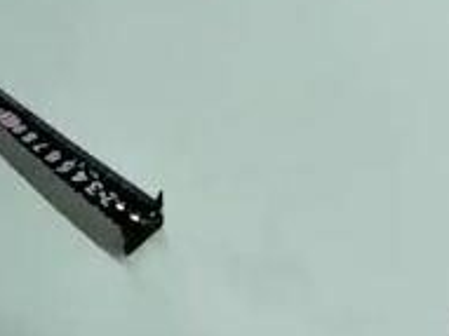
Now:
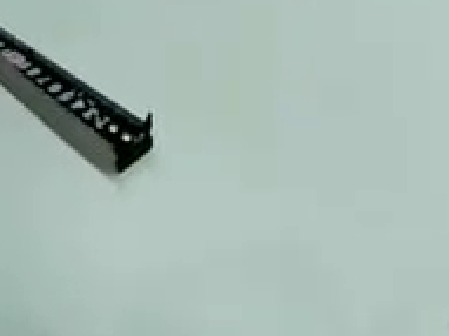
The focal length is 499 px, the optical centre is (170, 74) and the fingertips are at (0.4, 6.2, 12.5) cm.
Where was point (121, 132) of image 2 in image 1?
[128, 211]
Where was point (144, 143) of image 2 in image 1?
[154, 223]
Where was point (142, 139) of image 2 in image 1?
[152, 218]
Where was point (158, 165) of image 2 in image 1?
[167, 239]
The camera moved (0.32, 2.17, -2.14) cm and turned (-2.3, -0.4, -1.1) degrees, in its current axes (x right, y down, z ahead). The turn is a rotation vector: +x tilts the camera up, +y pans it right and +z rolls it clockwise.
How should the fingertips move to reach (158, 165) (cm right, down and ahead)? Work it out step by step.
Same point in image 1: (167, 239)
Lens distortion: too large to triangulate
Depth by eye ≈ 24.7 cm
Right of the camera = (x - centre x) · depth / focal length = (158 - 170) · 24.7 / 499 = -0.6 cm
Down from the camera = (y - centre y) · depth / focal length = (165 - 74) · 24.7 / 499 = 4.5 cm
Offset = (right, down, depth) - fingertips = (-0.6, 4.5, 24.7) - (0.4, 6.2, 12.5) = (-1.0, -1.7, 12.2) cm
Would the fingertips close on that exact spot? no
